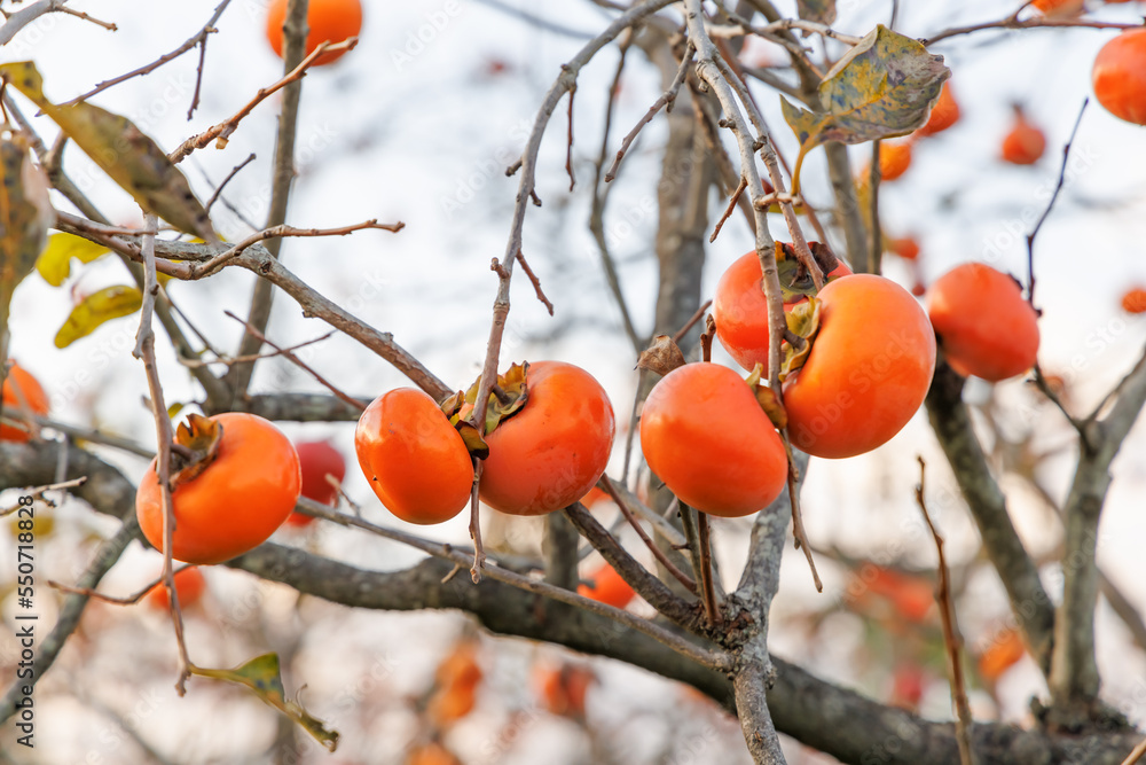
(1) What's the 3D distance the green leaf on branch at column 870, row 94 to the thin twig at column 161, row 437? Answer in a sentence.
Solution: My estimate is 12.2 in.
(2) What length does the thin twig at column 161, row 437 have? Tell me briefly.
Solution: Estimated 7.3 in.
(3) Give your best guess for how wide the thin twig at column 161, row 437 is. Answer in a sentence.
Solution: I'd estimate 0.2 in.
